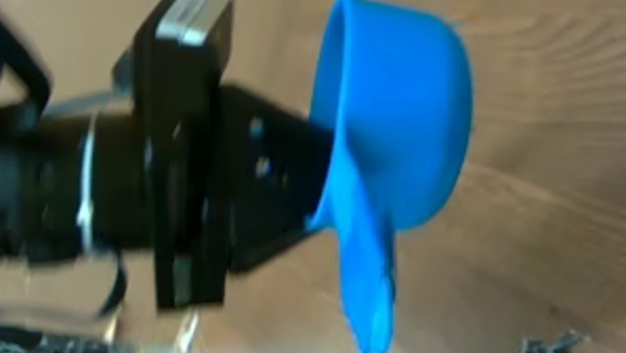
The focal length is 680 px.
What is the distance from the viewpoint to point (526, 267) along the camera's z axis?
0.468m

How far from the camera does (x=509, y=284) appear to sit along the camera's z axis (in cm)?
47.8

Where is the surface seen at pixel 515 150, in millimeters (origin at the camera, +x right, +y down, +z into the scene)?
(148, -20, 501)

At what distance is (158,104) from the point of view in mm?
228

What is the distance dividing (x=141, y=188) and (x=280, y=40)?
710 mm

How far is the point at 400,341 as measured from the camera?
56.6 centimetres

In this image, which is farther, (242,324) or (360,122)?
(242,324)

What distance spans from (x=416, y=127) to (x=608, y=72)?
28.7 cm

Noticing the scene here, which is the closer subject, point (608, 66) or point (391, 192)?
point (391, 192)

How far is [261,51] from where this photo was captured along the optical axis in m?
0.921

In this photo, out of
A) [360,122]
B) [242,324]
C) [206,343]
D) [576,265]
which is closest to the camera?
[360,122]

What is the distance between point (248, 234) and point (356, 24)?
88mm

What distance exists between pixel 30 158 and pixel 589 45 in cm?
37.8

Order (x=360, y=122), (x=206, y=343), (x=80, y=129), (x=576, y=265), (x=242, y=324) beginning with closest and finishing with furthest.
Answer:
(x=360, y=122) → (x=80, y=129) → (x=576, y=265) → (x=242, y=324) → (x=206, y=343)

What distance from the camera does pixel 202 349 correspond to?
2.993 feet

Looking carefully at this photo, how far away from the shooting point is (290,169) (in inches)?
10.31

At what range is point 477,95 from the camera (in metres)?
0.552

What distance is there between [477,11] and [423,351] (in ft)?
0.934

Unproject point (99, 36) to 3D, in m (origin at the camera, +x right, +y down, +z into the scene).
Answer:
(-0.265, -0.174, 0.835)

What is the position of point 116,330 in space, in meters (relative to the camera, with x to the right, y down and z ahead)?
(-0.263, 0.205, 0.920)

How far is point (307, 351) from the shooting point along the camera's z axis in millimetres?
686

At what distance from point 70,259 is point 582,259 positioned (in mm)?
317

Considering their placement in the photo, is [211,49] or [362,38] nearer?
[362,38]
